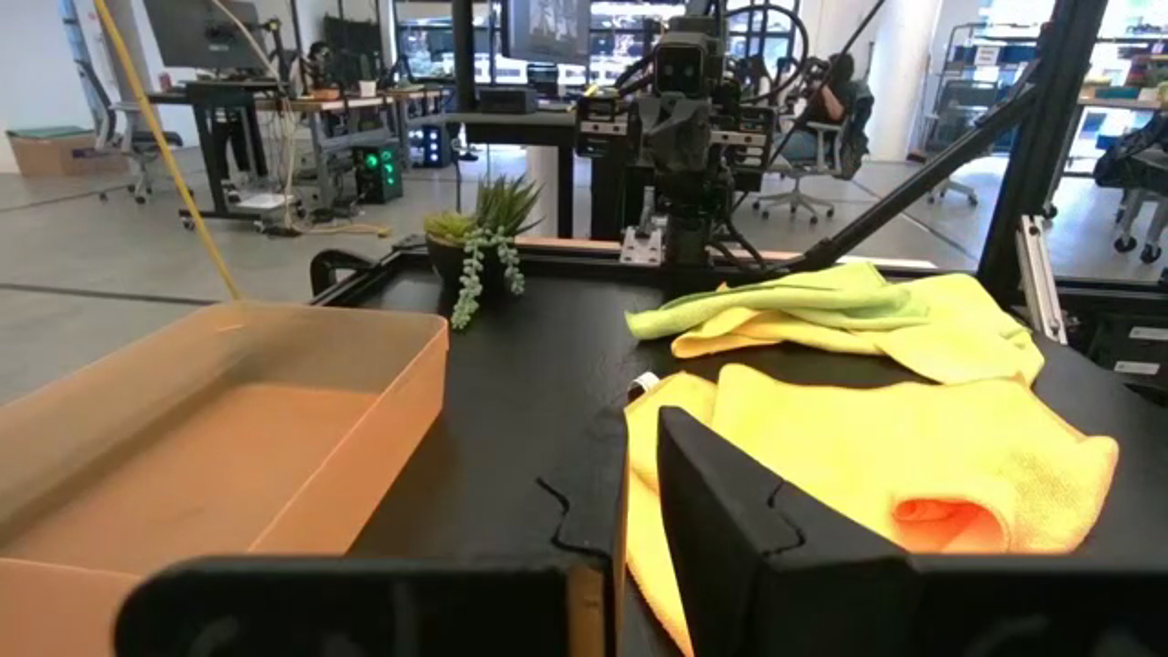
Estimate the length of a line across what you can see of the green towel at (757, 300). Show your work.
Actual size ≈ 23.5 cm
Edges: (666, 304), (912, 295)
Size in the image = √((912 − 666)² + (304 − 295)²) = 246 px
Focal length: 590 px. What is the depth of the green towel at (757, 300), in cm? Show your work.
Depth = focal length × actual size ÷ size in the image = 590 × 23.5 ÷ 246 = 56.4 cm
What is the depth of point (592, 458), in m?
0.082
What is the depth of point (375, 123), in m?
4.718
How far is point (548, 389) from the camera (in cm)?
47.4
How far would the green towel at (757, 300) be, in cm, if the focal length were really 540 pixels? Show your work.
Depth = focal length × actual size ÷ size in the image = 540 × 23.5 ÷ 246 = 51.6 cm
